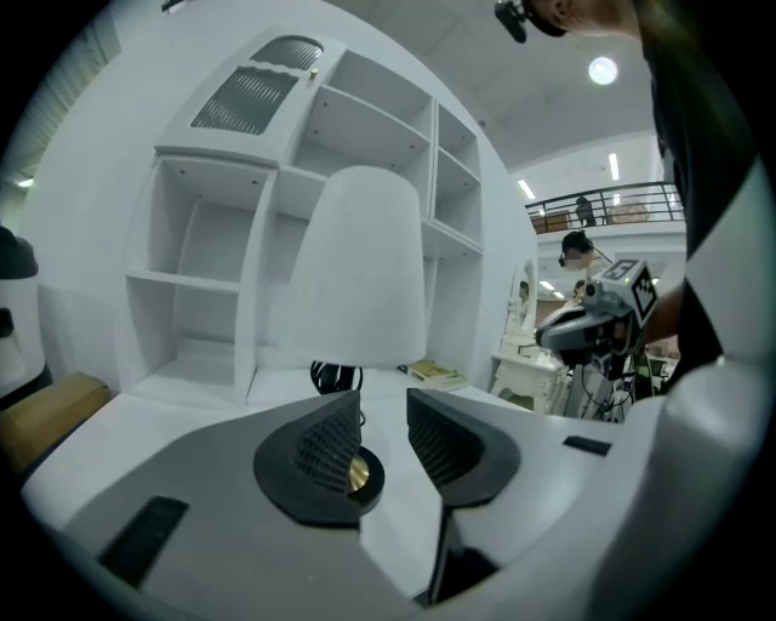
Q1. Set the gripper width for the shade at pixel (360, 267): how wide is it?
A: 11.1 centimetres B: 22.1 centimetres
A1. A

